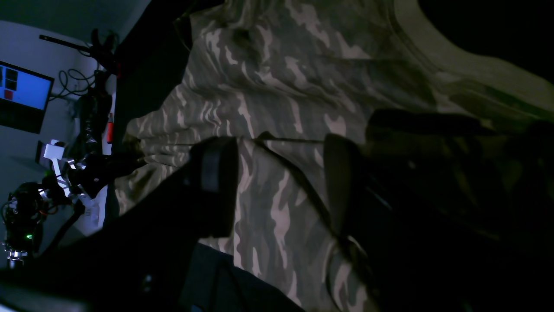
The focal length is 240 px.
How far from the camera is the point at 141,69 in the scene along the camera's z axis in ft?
1.612
